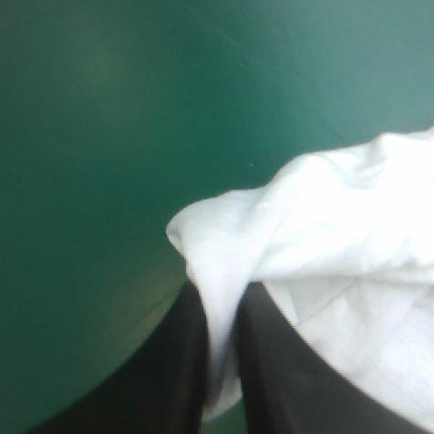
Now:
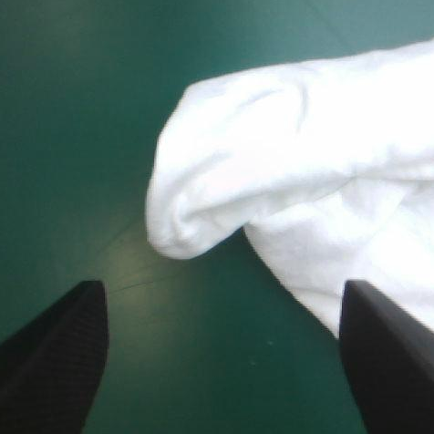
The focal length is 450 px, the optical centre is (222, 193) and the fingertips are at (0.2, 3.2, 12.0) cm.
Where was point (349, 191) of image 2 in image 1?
[354, 294]
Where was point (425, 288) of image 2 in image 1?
out of view
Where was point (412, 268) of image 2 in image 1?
[431, 383]
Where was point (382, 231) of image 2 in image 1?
[392, 339]
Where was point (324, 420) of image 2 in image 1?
out of view
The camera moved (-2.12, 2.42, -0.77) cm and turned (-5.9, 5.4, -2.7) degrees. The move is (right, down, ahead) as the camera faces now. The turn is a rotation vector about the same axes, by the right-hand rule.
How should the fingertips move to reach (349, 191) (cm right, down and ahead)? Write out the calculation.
Match in image 1: (354, 294)
Lens distortion: small
Corrected for the turn = (354, 294) rotated by (5.9, -5.4, 2.7) degrees = (304, 249)
Shift in y = 249 - 191 = 58 px
Pixels from centre = 249 - 193 = 56 px
Depth = (focal length * move down - pixels from centre * move ahead) / shift = (450 * 2.42 - 56 * (-0.77)) / 58 = (1089 - (-43.12)) / 58 = 1132.12 / 58 = 19.5 cm
Right of the camera = (x - centre x) * depth / focal length = (349 - 222) * 19.5 / 450 = 5.5 cm
Down from the camera = (y - centre y) * depth / focal length = (191 - 193) * 19.5 / 450 = -0.1 cm
Offset = (right, down, depth) - fingertips = (5.5, -0.1, 19.5) - (0.2, 3.2, 12.0) = (5.3, -3.3, 7.5) cm
Between the fingers? no
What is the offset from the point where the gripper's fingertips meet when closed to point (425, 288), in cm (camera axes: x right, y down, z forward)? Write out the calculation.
Match in image 1: out of view, so can't triangulate
Depth ≈ 19.1 cm
Right of the camera = (x - centre x) * depth / focal length = (425 - 222) * 19.1 / 450 = 8.6 cm
Down from the camera = (y - centre y) * depth / focal length = (288 - 193) * 19.1 / 450 = 4.0 cm
Offset = (right, down, depth) - fingertips = (8.6, 4.0, 19.1) - (0.2, 3.2, 12.0) = (8.4, 0.8, 7.1) cm
Between the fingers? no
